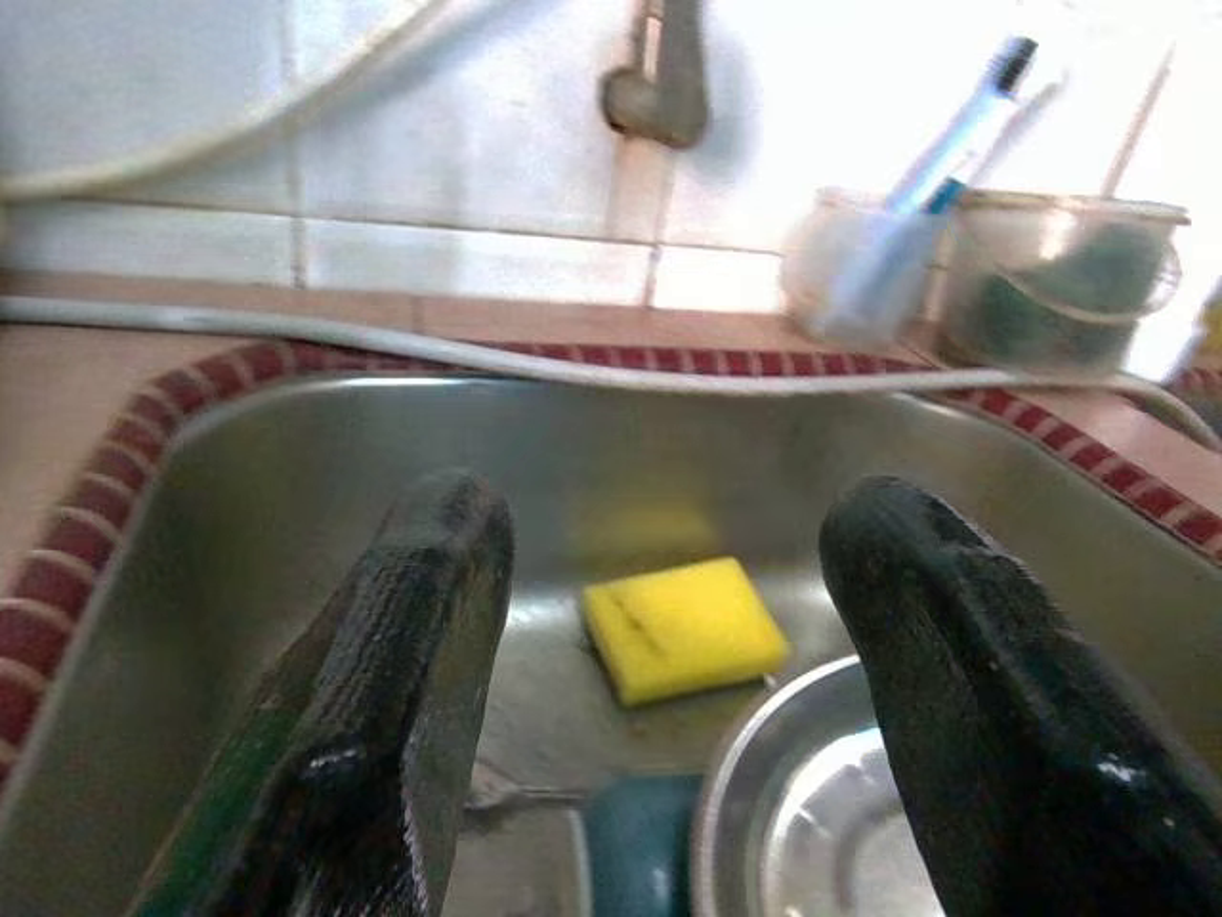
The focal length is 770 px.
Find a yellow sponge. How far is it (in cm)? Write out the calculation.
Pixel: (684, 629)
Endpoints: (599, 648), (767, 611)
Apparent size = √((767 − 599)² + (648 − 611)²) = 172 px
Actual size ≈ 9.3 cm
Distance from the camera = focal length × actual size / apparent size = 770 × 9.3 / 172 = 41.6 cm
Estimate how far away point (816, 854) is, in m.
0.239
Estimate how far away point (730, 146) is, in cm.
41.2
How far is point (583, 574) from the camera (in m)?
0.415
